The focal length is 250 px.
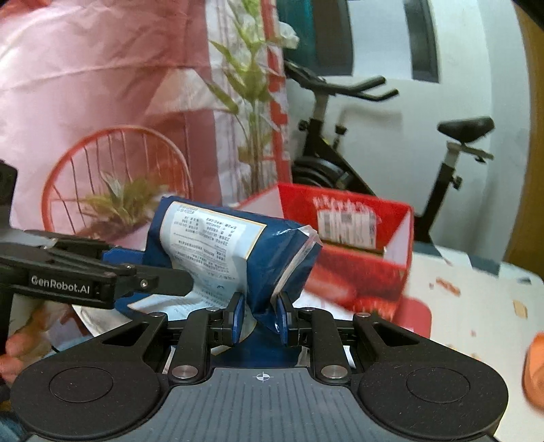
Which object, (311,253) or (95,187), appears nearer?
(311,253)

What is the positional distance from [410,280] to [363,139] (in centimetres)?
93.2

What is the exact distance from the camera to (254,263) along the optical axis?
0.14 metres

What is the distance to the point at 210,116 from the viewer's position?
0.64 meters

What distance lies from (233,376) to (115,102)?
56.2 cm

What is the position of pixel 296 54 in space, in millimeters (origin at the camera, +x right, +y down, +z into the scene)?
(207, -1086, 1220)

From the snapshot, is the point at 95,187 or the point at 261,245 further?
the point at 95,187

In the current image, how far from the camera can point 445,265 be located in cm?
44.3

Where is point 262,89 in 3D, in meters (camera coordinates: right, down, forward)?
(0.005, -0.511, 0.773)

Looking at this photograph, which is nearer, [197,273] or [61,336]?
[197,273]

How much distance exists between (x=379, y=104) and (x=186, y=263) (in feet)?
4.04

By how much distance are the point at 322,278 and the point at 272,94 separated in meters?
0.75

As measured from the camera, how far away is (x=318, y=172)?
105.2cm

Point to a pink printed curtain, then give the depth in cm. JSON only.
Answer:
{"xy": [85, 101], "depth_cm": 35.7}

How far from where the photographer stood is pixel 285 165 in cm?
99.0

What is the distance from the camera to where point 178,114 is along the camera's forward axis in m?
0.56

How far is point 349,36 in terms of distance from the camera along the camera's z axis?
1.01 m

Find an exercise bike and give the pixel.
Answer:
(340, 153)

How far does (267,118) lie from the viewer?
839mm
